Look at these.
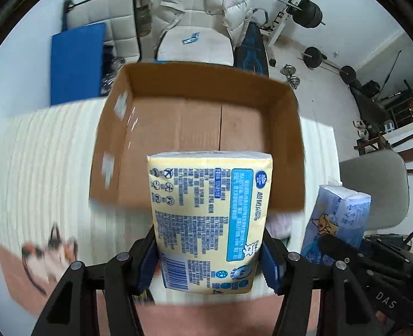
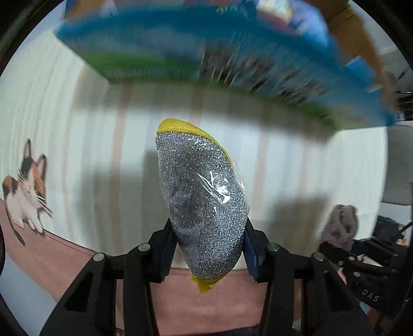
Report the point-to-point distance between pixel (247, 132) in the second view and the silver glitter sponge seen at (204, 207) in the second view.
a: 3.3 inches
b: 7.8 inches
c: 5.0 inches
c
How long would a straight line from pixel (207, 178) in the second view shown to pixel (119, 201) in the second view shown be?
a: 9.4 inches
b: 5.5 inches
b
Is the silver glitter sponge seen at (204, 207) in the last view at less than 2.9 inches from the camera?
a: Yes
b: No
b
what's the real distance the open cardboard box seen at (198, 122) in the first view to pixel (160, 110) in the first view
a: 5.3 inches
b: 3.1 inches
b
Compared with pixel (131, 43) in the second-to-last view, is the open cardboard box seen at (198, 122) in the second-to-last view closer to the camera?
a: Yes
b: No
a
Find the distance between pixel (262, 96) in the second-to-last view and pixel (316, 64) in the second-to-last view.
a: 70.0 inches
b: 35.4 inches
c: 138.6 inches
a
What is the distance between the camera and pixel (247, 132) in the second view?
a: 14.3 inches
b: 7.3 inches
b
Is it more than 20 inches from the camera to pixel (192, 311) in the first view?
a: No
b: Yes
a
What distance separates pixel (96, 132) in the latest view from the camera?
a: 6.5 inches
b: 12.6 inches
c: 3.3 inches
a
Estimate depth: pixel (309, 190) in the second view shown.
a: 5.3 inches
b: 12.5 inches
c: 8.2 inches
c
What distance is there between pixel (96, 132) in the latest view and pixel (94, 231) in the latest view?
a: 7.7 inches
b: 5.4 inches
b
